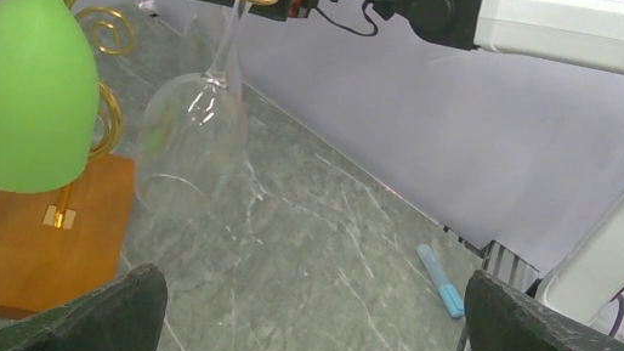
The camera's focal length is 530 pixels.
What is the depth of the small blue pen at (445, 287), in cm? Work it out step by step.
Actual size ≈ 11.8 cm
Edge pixels: (422, 244), (461, 317)
Apparent size = √((461 - 422)² + (317 - 244)²) = 83 px
Depth = focal length · actual size / apparent size = 530 · 11.8 / 83 = 75.3 cm
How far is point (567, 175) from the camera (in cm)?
76.3
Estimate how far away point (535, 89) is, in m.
0.72
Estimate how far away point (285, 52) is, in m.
0.85
